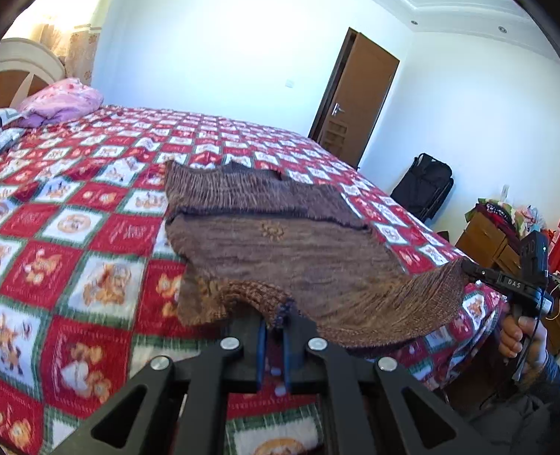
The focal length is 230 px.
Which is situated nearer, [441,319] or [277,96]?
[441,319]

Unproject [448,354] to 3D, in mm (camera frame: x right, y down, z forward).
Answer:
(257, 184, 231)

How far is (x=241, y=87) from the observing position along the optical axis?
6.734 ft

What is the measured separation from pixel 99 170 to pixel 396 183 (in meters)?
2.749

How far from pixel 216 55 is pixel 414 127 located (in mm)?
2315

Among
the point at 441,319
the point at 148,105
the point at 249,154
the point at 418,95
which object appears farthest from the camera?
the point at 418,95

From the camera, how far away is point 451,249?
0.539 m

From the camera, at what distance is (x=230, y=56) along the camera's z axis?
1822mm

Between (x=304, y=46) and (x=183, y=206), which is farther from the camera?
(x=304, y=46)

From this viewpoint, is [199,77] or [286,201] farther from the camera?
[199,77]

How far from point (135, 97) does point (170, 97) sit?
0.396m

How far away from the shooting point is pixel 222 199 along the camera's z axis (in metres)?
0.383

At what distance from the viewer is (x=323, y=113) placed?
238.9 centimetres

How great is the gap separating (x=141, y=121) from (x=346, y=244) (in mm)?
973

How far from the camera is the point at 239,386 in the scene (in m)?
0.060

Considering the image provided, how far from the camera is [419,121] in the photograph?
82.06 inches

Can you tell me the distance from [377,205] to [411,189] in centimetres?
173.6

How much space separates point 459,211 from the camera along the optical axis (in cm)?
161.5

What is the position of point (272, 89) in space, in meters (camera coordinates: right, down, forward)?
(-0.070, -1.510, 2.155)

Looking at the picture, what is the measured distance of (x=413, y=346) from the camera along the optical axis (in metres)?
0.236

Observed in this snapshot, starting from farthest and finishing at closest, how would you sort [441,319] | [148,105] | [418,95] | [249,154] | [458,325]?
[418,95]
[148,105]
[249,154]
[458,325]
[441,319]

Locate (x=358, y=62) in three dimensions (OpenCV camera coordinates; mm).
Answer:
(925, -1956, 2033)

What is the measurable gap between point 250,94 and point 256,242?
7.649 feet
